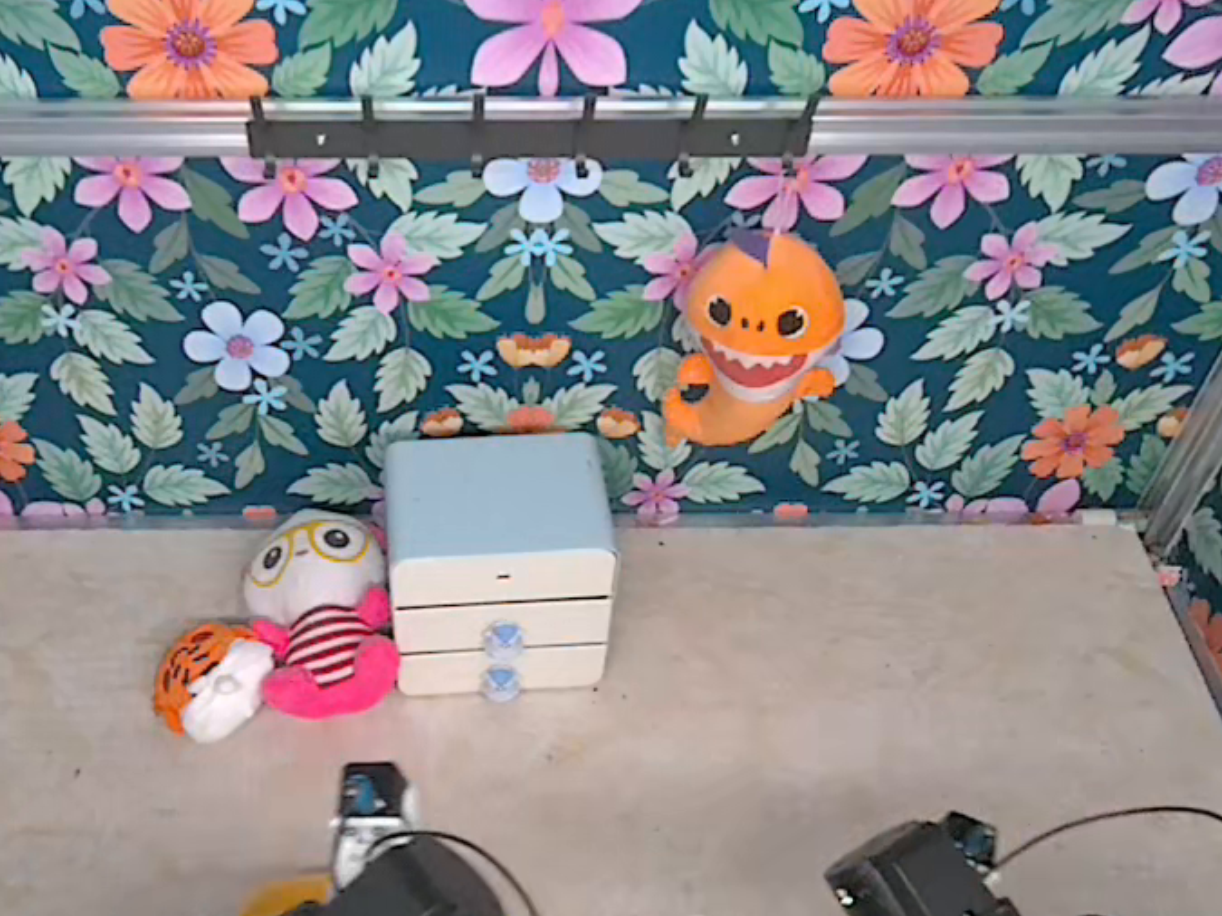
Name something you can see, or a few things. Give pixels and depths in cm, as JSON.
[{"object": "orange tiger plush toy", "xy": [210, 676], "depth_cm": 103.6}, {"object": "orange shark plush toy", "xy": [770, 326], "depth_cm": 98.8}, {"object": "pink owl plush toy", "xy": [326, 645], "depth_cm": 106.2}]
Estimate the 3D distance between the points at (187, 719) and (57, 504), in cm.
32.4
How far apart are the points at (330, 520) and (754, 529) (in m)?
0.404
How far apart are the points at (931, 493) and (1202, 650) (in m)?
0.275
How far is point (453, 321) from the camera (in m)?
1.109
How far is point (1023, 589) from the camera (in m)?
1.196
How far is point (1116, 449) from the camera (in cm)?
121.5
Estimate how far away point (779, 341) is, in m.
0.992
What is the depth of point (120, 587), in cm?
119.0
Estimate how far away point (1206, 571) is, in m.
1.208
